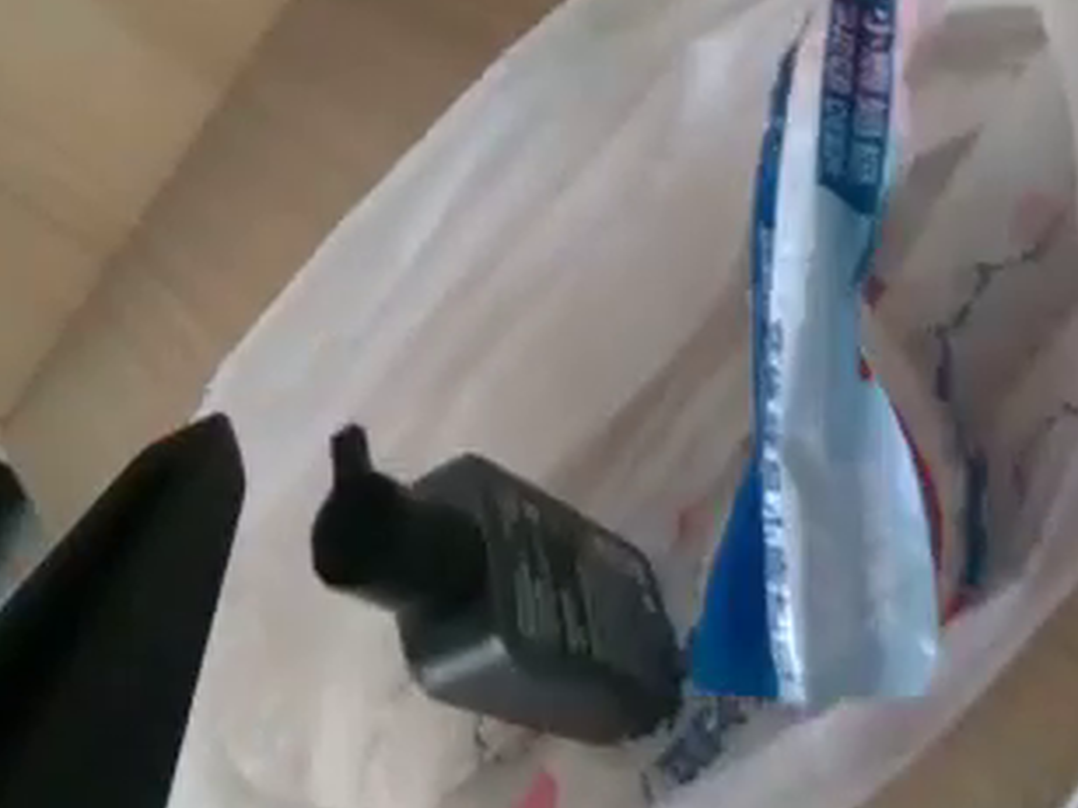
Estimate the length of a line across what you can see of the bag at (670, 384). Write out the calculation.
Physical size ≈ 20.5 cm
Edge pixels: (420, 145), (984, 684)
Apparent size = √((984 − 420)² + (684 − 145)²) = 780 px
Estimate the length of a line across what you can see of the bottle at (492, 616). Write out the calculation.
Physical size ≈ 6.6 cm
Edge pixels: (466, 710), (530, 484)
Apparent size = √((530 − 466)² + (710 − 484)²) = 235 px
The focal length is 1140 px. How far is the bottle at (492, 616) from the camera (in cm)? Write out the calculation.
Distance from the camera = focal length × physical size ÷ apparent size = 1140 × 6.6 ÷ 235 = 32.0 cm
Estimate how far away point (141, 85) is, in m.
0.603
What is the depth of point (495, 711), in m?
0.318
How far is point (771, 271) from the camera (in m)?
0.216
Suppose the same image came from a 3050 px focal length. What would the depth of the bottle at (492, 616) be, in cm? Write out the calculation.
Distance from the camera = focal length × physical size ÷ apparent size = 3050 × 6.6 ÷ 235 = 85.7 cm
